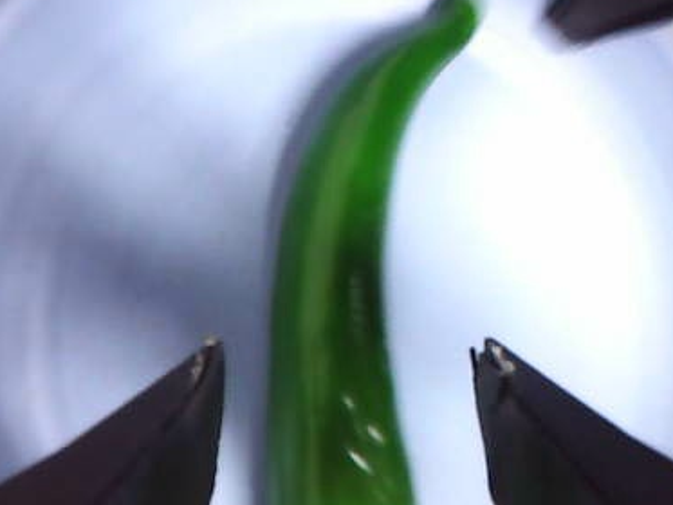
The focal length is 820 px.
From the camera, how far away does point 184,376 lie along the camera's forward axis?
0.117 m

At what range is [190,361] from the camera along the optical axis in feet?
0.403

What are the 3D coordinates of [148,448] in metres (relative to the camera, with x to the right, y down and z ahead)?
(-0.022, 0.023, 0.097)

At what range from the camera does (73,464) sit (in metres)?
0.093

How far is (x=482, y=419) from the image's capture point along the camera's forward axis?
12.7 centimetres

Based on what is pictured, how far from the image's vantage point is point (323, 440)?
22.1cm

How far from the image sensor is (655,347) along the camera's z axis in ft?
0.924

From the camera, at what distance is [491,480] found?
0.406 ft

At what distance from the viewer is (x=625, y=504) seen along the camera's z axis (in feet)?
0.274

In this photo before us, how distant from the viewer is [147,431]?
100 millimetres
